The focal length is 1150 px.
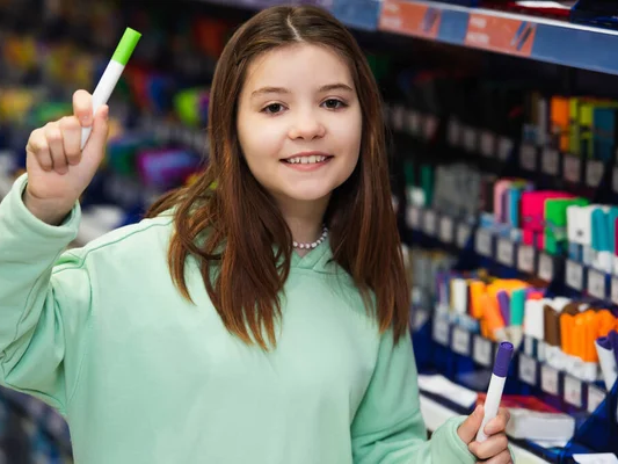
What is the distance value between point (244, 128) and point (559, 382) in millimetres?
867

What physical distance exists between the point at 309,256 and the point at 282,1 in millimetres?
988

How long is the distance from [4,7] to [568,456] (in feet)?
13.4

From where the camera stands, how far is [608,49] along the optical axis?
189 centimetres

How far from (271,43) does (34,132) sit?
477mm

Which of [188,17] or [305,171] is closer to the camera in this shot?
[305,171]

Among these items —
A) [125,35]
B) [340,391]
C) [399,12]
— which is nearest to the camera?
[125,35]

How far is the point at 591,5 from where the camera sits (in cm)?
206

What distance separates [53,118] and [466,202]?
7.29 ft

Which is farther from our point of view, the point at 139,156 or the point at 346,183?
the point at 139,156

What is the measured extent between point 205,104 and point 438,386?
5.10 feet

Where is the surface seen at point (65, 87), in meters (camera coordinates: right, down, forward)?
(-1.00, -0.59, 4.71)

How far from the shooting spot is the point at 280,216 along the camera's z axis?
2.04 m

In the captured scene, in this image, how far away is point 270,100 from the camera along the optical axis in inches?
75.8

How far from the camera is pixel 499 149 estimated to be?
2685 millimetres

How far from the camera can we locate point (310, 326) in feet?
6.69

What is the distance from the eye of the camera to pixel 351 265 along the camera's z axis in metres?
2.14

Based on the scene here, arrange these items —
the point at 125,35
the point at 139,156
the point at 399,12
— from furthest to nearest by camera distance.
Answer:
the point at 139,156 → the point at 399,12 → the point at 125,35

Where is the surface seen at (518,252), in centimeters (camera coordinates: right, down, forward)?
(46, 4, 251)

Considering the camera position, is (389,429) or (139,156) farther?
(139,156)

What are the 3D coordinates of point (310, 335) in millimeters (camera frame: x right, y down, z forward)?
(2, 183, 2031)

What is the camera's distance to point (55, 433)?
4.29 metres

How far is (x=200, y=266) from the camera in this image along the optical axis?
2001 mm
